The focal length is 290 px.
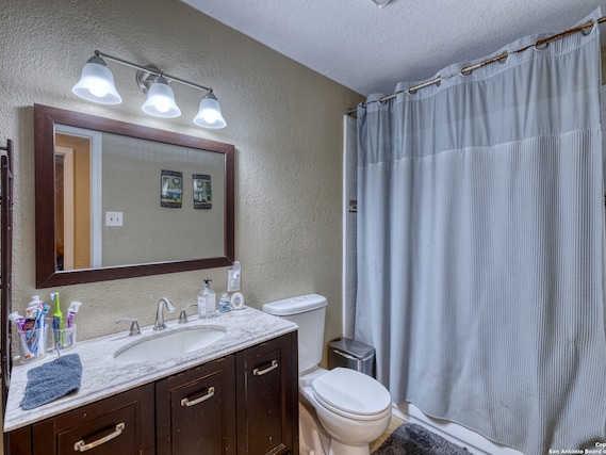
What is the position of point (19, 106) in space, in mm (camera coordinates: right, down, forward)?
(-1046, -448, 1044)

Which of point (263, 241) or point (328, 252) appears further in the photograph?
point (328, 252)

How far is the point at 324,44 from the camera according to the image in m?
1.76

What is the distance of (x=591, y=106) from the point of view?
4.48ft

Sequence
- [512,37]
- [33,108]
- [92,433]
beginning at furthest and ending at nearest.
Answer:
[512,37]
[33,108]
[92,433]

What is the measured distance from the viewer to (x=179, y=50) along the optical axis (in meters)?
1.43

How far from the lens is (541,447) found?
4.80 ft

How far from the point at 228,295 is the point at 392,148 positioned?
1513 mm

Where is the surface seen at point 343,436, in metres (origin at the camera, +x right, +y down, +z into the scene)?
(0.21, 1.07, 1.47)

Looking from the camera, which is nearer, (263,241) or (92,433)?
(92,433)

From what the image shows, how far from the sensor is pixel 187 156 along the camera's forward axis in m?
1.47

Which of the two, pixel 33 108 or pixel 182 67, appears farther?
pixel 182 67

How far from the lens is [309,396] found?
5.28ft

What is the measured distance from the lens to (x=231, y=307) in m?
1.56

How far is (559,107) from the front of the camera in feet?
4.76

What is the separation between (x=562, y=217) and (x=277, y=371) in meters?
1.57

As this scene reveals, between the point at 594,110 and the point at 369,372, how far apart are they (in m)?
1.94

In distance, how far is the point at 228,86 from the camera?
1.61 m

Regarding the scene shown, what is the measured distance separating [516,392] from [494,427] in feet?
0.82

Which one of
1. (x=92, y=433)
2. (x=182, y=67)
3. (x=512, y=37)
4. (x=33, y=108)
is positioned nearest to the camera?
(x=92, y=433)

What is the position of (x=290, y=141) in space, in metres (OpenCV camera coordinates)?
(-0.09, -0.58, 1.92)

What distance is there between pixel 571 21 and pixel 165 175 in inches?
89.8

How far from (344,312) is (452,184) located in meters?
1.24
